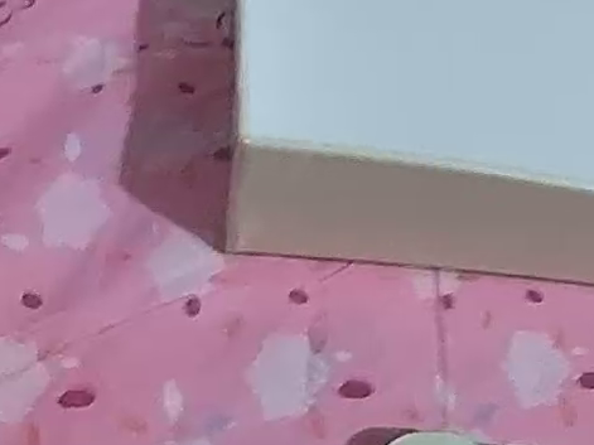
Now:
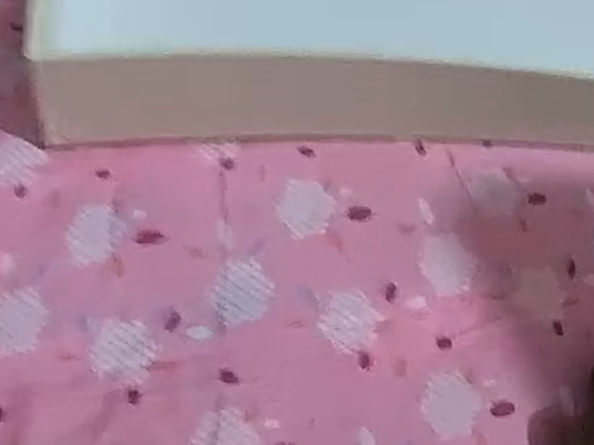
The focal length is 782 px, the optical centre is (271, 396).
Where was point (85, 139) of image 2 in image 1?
[277, 248]
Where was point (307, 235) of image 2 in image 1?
[537, 403]
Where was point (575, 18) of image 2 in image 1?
out of view
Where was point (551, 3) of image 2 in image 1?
out of view
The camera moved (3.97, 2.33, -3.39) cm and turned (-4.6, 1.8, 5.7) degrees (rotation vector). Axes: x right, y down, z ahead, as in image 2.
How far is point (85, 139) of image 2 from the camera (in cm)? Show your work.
Same point in image 1: (277, 248)
Lens distortion: too large to triangulate
Estimated depth ≈ 18.4 cm
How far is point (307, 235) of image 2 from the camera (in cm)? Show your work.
Same point in image 1: (537, 403)
Lens distortion: too large to triangulate
Estimated depth ≈ 18.7 cm
